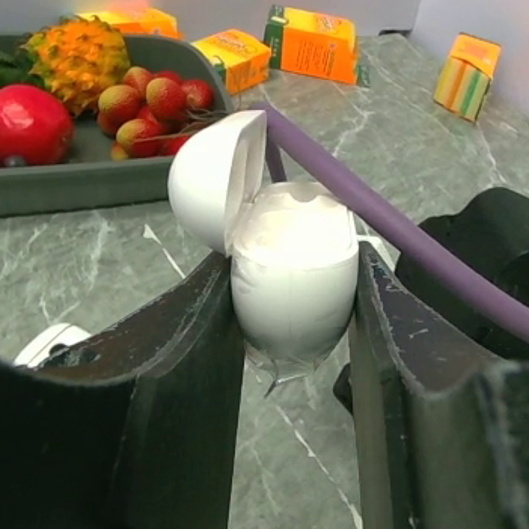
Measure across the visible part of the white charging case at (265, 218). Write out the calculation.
Real size ≈ 4.7 cm
Edge pixels: (213, 125), (336, 343)
Apparent size = √((336 - 213)² + (343 - 125)²) = 250 px
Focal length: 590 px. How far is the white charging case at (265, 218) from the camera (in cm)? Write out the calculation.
Distance = focal length × real size / apparent size = 590 × 4.7 / 250 = 11.1 cm
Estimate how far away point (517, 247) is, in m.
0.21
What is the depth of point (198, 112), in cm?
61.1
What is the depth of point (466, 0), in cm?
97.6
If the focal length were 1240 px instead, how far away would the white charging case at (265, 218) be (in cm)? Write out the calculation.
Distance = focal length × real size / apparent size = 1240 × 4.7 / 250 = 23.3 cm
